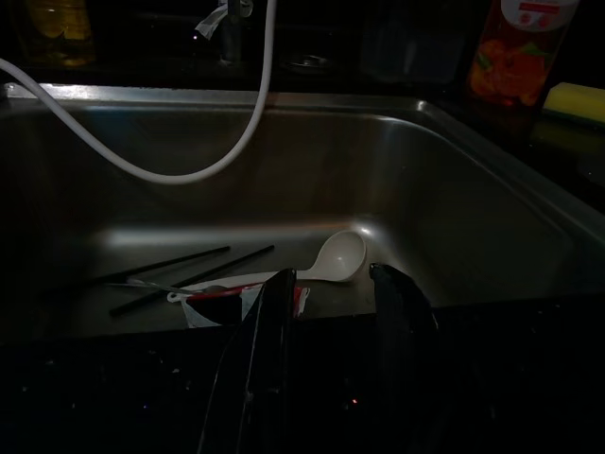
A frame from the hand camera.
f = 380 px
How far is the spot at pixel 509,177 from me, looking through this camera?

Roughly 36.9 centimetres

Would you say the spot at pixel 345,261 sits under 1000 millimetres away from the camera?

Yes

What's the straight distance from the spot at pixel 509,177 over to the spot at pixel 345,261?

Roughly 21.3 centimetres

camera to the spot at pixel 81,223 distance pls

Roughly 47.6 centimetres

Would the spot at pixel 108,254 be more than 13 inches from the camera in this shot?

Yes

